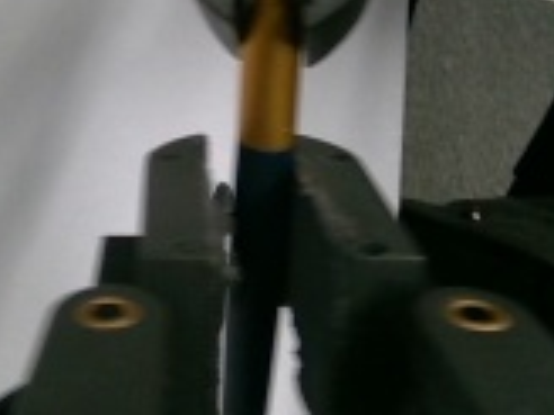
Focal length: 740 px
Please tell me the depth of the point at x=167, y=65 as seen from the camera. around 250 mm
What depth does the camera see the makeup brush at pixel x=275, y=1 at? around 89 mm
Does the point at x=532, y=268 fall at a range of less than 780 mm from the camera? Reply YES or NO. YES
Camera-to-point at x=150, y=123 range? around 238 mm
